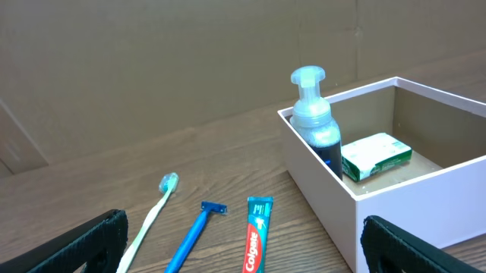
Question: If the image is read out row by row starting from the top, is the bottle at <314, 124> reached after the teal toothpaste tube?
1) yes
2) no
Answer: 2

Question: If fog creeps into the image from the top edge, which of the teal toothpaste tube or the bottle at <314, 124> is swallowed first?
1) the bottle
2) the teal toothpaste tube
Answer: 1

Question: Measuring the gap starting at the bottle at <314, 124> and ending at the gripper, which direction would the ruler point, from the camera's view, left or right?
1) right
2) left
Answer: 2

